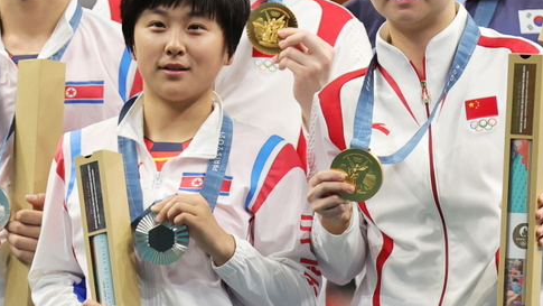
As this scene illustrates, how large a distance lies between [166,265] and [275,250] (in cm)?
37

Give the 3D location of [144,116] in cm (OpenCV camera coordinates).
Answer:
(-32, -9, 712)

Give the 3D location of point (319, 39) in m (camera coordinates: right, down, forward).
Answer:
(0.13, -0.29, 7.41)

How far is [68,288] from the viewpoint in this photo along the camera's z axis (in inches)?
274

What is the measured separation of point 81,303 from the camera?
690cm

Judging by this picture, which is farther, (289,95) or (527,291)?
(289,95)

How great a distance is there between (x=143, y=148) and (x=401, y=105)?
2.11ft

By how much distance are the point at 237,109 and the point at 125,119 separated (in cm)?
76

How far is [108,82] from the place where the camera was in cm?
774

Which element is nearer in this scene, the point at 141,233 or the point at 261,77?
the point at 141,233

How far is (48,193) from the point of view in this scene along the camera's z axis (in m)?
7.08

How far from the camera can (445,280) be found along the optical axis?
6801 mm

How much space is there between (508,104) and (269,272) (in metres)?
0.73

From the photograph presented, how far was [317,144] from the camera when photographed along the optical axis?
23.8 feet

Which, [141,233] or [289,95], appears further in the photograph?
[289,95]

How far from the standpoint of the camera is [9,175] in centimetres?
754

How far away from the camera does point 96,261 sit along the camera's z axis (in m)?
6.64

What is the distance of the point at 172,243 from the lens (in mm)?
6592

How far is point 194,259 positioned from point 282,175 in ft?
1.32

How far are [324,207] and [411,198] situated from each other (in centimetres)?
35

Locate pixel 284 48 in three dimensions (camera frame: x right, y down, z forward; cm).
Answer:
(3, -27, 733)
